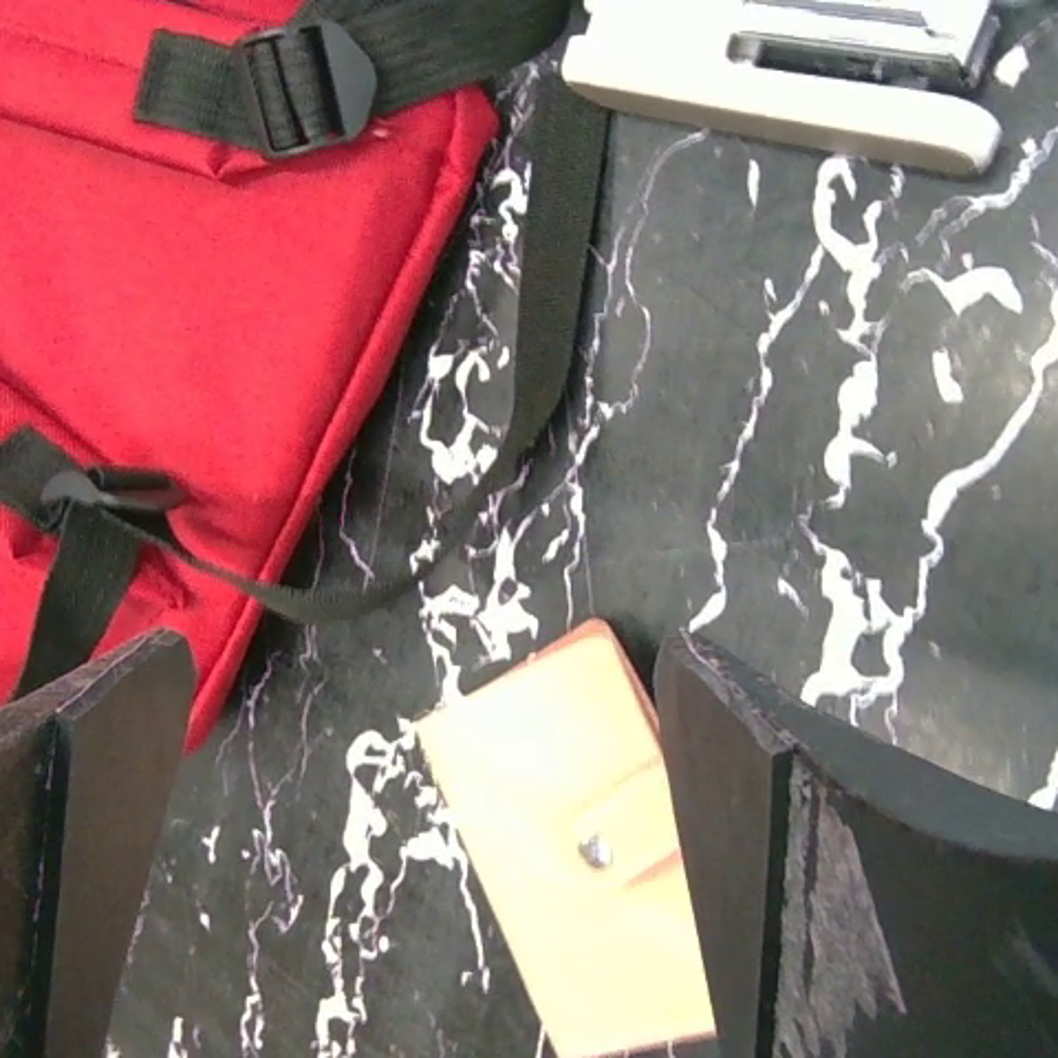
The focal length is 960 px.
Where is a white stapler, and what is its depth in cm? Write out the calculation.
Position in the image: (834, 76)
Endpoints: (574, 88), (973, 88)
Size in pixels = 973 - 574 = 399 px
Actual size ≈ 9.4 cm
Depth = focal length · actual size / size in pixels = 960 · 9.4 / 399 = 22.6 cm
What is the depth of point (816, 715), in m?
0.103
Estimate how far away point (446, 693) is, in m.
0.310
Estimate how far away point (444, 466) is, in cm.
30.5
